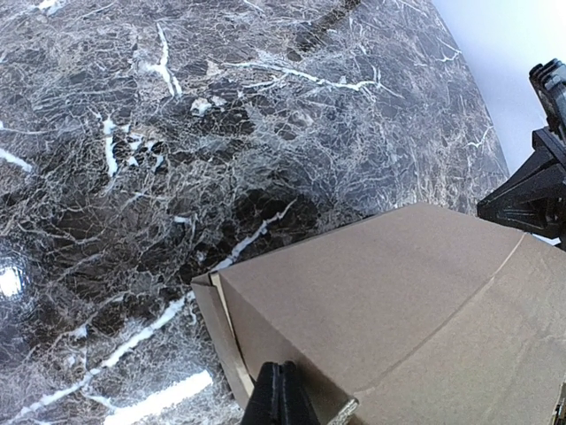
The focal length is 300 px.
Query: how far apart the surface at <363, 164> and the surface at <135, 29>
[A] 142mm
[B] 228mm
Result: [B]
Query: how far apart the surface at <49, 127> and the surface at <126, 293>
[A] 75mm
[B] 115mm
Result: [B]
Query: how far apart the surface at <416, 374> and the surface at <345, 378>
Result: 21mm.
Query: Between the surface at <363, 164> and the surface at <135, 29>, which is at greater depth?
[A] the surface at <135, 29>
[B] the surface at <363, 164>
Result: [B]
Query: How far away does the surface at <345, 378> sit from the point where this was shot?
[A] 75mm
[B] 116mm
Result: [A]
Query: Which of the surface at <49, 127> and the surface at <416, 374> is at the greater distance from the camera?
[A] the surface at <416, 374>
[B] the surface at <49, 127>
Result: [B]
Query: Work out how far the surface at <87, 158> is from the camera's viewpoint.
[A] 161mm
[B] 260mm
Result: [A]
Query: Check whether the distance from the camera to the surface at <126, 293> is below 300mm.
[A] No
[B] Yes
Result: [B]
